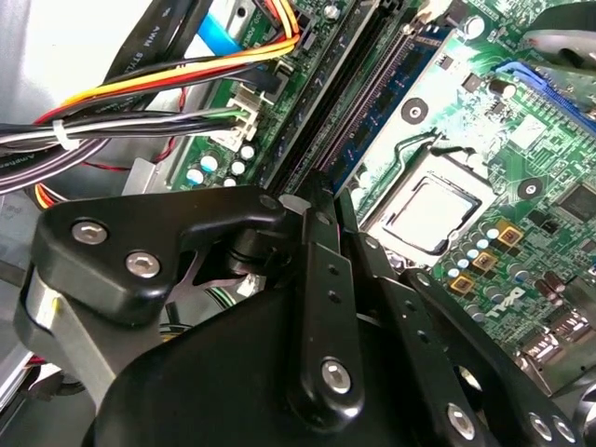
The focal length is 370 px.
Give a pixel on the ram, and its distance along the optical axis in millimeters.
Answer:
[372, 122], 157 millimeters

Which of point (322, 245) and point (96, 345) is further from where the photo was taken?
point (322, 245)

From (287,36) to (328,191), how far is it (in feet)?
0.194

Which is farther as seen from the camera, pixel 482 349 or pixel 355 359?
pixel 482 349

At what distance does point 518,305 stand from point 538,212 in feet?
0.216

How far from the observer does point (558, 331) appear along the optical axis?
227 mm

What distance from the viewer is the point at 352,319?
0.083 meters

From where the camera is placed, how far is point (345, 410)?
0.202ft

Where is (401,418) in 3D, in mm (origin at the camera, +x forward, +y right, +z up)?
(72, 21, -39)

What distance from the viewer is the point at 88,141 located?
122 millimetres

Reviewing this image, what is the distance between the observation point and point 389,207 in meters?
0.183

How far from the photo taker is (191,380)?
6.1 cm

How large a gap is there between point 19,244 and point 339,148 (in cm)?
13.7

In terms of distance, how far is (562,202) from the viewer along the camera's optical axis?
0.186 meters

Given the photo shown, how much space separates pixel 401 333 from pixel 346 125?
0.338 feet

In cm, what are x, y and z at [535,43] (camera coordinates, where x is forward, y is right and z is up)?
(12.7, 8.3, 6.2)

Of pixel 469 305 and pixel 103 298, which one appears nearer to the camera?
pixel 103 298

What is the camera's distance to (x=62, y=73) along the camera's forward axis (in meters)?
0.170
